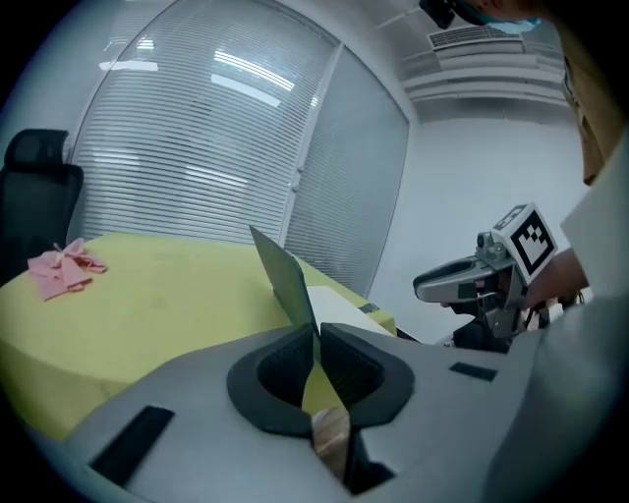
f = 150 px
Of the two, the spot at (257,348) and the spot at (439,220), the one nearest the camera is the spot at (257,348).
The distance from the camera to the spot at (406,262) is 127.4 cm.
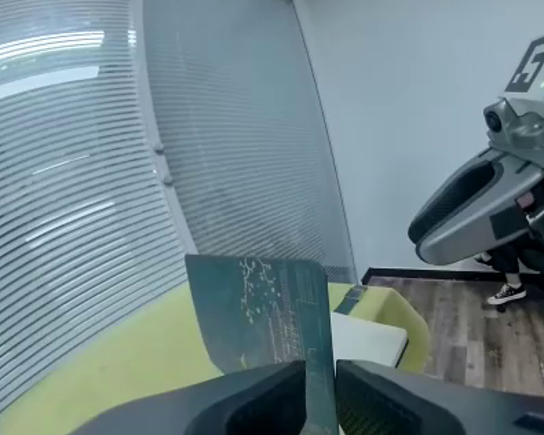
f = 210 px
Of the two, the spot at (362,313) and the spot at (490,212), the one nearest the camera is the spot at (490,212).
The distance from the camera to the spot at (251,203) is 87.6 cm.
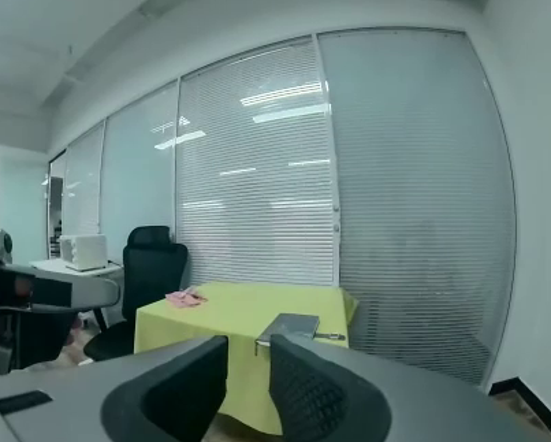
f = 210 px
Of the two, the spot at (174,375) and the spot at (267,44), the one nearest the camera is the spot at (174,375).
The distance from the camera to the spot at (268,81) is 119.6 cm.
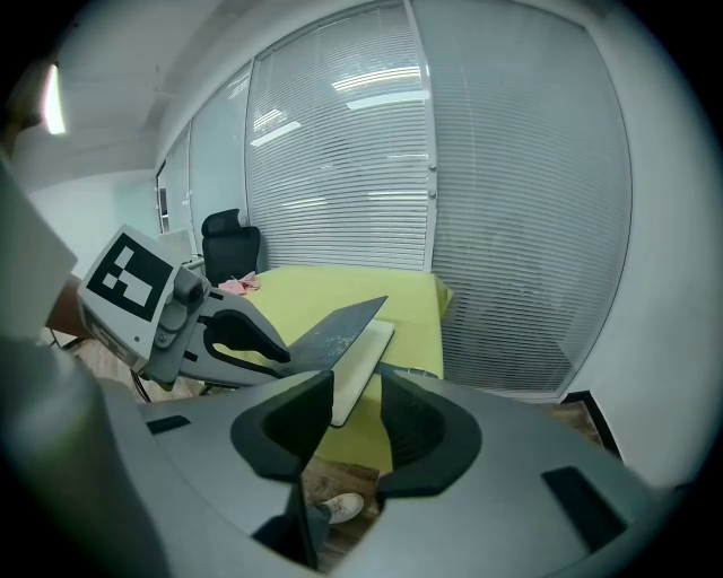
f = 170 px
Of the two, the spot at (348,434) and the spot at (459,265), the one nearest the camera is the spot at (348,434).
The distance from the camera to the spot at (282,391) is 6.3 cm.
